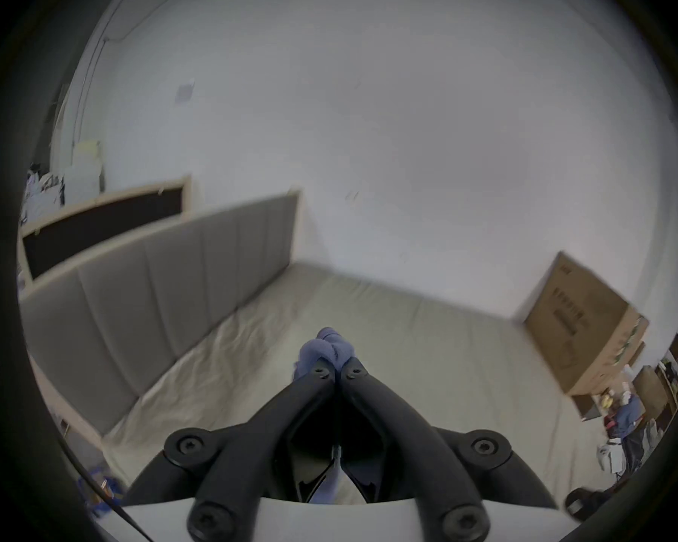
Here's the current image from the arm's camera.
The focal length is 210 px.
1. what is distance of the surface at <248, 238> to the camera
70 cm
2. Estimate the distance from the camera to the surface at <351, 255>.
113 cm
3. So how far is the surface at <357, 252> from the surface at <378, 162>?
47 cm
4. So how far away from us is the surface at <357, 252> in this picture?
112 cm
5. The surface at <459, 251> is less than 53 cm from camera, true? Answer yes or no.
no
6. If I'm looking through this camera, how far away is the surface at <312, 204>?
108 cm
